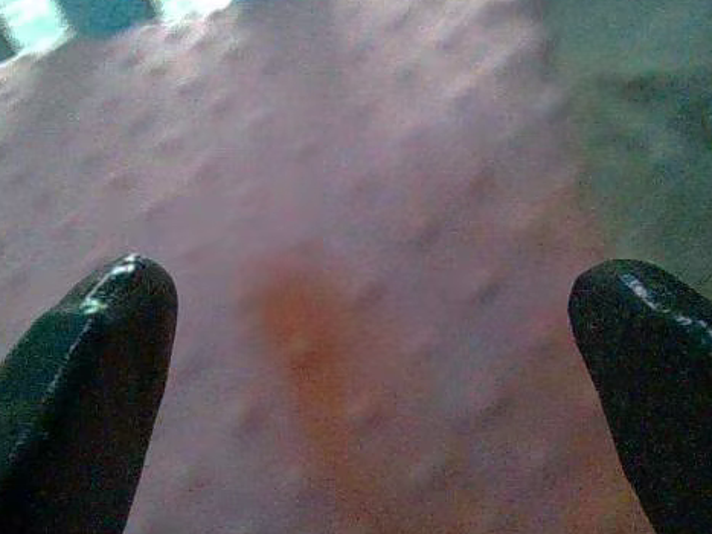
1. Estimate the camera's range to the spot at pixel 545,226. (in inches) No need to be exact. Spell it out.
Five inches.
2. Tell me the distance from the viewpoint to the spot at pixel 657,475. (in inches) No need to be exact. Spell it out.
Three inches.
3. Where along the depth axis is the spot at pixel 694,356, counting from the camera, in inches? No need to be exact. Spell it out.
Three inches.
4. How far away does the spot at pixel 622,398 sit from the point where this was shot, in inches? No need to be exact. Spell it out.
Four inches.
